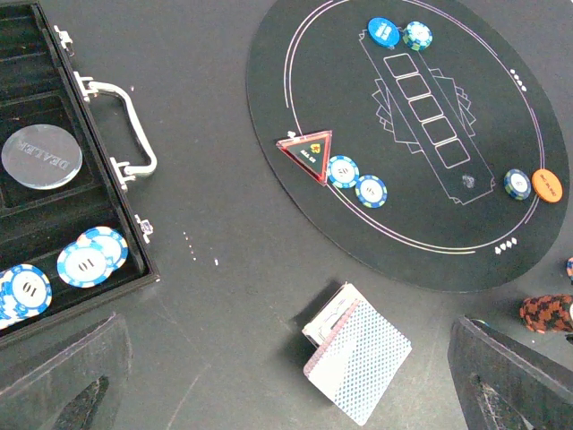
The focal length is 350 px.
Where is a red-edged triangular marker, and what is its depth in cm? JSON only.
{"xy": [309, 150], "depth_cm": 39.7}
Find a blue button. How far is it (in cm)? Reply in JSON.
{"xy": [385, 33], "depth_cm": 48.8}
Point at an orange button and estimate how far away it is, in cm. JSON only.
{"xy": [546, 184], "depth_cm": 48.4}
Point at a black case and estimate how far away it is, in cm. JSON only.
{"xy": [40, 93], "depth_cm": 33.1}
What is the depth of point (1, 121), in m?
0.32
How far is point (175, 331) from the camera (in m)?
0.31
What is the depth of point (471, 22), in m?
0.56
